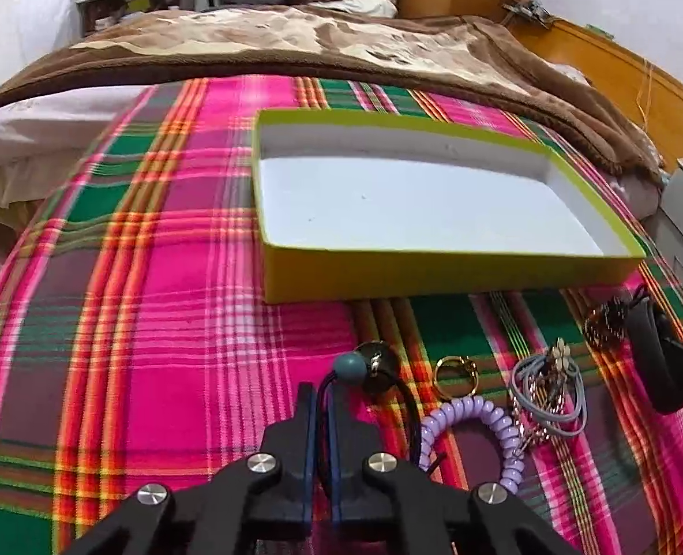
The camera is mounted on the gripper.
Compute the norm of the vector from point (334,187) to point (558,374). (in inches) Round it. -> around 7in
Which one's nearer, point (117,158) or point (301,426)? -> point (301,426)
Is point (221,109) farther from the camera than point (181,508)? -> yep
